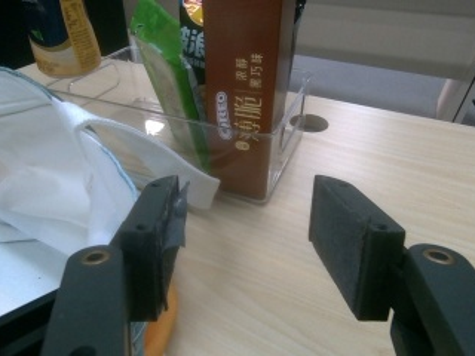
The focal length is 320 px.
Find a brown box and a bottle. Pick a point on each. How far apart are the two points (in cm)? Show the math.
Brown box: at (248, 25), depth ≈ 21.1 cm
Bottle: at (64, 45), depth ≈ 29.8 cm
Difference across the image ≈ 16.4 cm
Depth difference = 29.8 − 21.1 = 8.7 cm
Straight-line distance = √(difference across the image² + depth difference²) = √(16.4² + 8.7²) = 18.6 cm
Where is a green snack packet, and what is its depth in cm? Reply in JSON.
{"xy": [155, 25], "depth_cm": 26.5}
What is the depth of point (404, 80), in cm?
200.9
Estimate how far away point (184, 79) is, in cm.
25.3
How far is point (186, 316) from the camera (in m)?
0.221
